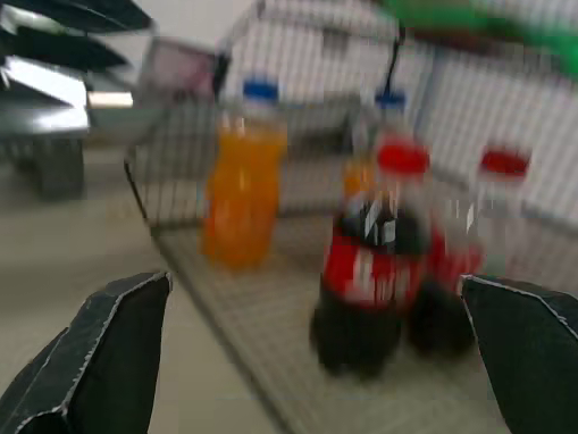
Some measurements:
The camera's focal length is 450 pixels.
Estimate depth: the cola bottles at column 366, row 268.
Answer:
26.7 centimetres
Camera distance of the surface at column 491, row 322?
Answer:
9.1 centimetres
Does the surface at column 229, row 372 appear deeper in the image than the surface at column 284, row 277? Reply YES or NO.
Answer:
NO
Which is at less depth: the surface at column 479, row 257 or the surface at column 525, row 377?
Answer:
the surface at column 525, row 377
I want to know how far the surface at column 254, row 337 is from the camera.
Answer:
31.9 centimetres
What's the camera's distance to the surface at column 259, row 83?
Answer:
34.9 centimetres
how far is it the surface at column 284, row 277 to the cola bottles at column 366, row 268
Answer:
14.0 centimetres
